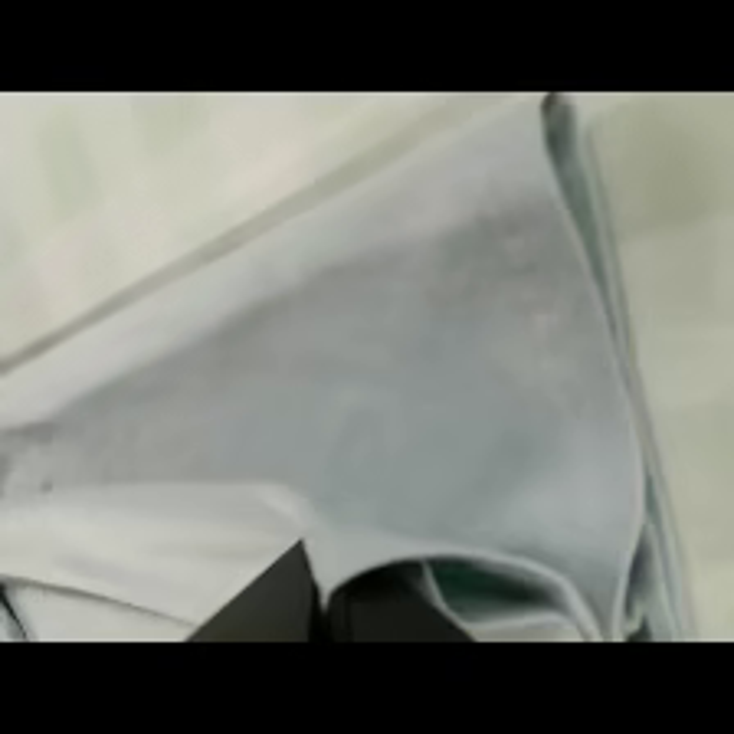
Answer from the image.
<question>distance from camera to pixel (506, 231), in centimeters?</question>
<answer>20.1 cm.</answer>
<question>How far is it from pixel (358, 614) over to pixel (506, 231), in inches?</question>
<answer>4.4 in.</answer>
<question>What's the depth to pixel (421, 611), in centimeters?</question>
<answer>14.3 cm.</answer>
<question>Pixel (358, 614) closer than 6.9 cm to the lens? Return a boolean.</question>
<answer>False</answer>
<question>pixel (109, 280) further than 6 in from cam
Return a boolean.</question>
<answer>True</answer>
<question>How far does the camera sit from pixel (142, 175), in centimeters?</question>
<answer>29.9 cm.</answer>
